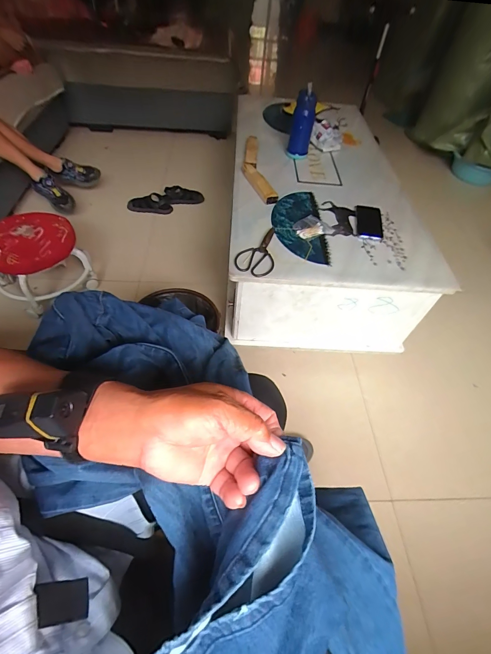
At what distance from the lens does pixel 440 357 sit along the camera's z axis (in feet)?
3.878

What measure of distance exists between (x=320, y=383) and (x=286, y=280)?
16.46 inches

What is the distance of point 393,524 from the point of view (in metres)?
0.848

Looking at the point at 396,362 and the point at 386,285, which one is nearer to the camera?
the point at 386,285

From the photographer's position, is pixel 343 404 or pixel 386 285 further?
pixel 343 404

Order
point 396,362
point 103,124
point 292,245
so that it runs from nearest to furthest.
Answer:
point 292,245 → point 396,362 → point 103,124

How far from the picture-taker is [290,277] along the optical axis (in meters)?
0.791

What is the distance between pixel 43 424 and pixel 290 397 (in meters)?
0.877

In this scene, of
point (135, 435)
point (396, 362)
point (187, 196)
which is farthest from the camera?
point (187, 196)

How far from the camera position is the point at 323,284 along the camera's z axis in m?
0.800

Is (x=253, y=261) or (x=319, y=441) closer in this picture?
(x=253, y=261)

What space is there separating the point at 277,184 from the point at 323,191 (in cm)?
15.8

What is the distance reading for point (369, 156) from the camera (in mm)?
1324

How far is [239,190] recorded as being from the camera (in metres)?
1.020

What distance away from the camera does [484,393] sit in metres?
1.144

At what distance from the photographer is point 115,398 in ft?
0.869

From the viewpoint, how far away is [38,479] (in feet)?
1.120

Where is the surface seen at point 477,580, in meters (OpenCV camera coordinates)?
(0.585, 0.642, 0.794)

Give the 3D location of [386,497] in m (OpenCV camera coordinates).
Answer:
(0.395, 0.476, 0.879)

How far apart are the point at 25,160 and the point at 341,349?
57.09 inches

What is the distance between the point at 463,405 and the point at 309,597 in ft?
3.563

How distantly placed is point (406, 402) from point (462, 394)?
238 millimetres

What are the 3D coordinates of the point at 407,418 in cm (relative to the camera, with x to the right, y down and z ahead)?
(52.8, 30.0, 102.4)
